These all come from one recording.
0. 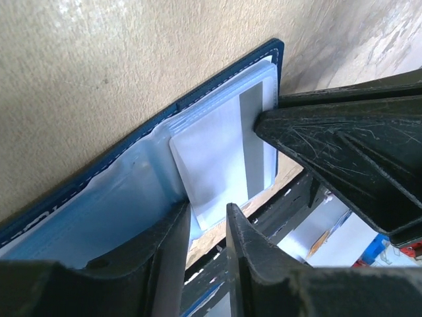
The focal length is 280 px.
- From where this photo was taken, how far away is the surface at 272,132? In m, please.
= 0.134
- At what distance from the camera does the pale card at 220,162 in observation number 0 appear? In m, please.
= 0.140
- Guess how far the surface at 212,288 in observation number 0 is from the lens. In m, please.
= 0.266
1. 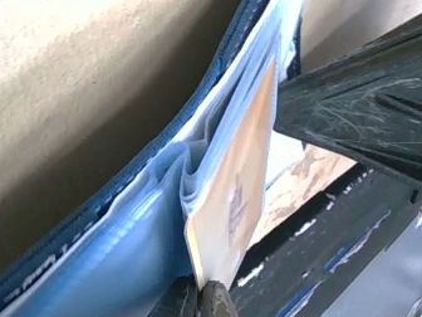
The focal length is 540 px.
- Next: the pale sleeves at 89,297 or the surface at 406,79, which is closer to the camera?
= pale sleeves at 89,297
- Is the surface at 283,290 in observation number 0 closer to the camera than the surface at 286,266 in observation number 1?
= Yes.
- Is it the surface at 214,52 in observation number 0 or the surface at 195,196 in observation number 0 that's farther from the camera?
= surface at 195,196 in observation number 0
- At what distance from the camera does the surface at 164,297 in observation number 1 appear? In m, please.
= 0.123
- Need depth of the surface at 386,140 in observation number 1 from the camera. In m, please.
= 0.182
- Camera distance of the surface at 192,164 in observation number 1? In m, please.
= 0.137
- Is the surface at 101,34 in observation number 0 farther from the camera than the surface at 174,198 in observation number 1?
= No.
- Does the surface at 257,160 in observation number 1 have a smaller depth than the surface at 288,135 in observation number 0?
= No.
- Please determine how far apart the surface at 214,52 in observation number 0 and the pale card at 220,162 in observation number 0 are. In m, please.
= 0.054
